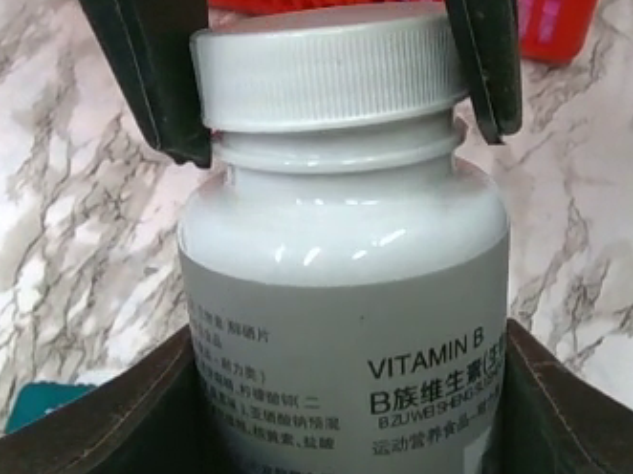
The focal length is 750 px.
Question: What's the range from the camera to the white cap located at (x=327, y=67)?
Answer: Its depth is about 8.7 cm.

Question: The surface at (x=96, y=60): less than 40 cm from camera?
Answer: no

Question: In the actual world, the white cap located at (x=327, y=67) is how far from the white bottle located at (x=345, y=352)?
Answer: It's about 3.5 cm.

Question: In this picture, how far from the camera is the white bottle located at (x=345, y=352)?
Answer: Looks like 9.5 cm.

Question: From this vantage point, how far off is the surface at (x=471, y=60)?
Answer: Close to 9.0 cm.

